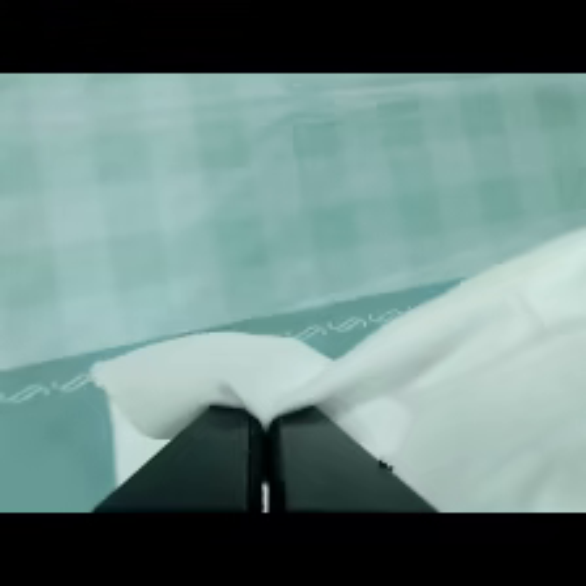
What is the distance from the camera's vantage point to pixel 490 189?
55.0 centimetres

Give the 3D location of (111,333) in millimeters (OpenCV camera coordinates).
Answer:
(-116, 22, 452)

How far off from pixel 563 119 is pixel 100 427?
48.6 cm

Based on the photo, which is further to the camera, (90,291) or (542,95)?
(542,95)

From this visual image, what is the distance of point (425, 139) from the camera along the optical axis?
54.0cm

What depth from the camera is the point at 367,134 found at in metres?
0.527

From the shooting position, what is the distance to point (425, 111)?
0.544m

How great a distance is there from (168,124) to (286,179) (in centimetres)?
10.1

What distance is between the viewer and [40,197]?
45.4 centimetres

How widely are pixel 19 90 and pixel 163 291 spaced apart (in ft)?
0.595

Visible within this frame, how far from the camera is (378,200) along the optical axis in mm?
522

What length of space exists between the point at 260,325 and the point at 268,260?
2.04 inches

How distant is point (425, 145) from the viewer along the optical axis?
0.539 m

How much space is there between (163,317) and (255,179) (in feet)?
0.433

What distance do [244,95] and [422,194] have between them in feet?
0.557

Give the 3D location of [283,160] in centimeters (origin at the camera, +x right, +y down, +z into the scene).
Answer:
(0.9, -11.4, 50.5)

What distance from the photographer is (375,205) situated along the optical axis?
520mm

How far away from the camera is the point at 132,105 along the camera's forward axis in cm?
48.1

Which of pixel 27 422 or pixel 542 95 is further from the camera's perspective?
pixel 542 95

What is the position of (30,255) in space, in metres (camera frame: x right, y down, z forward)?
(-0.173, -0.034, 0.446)
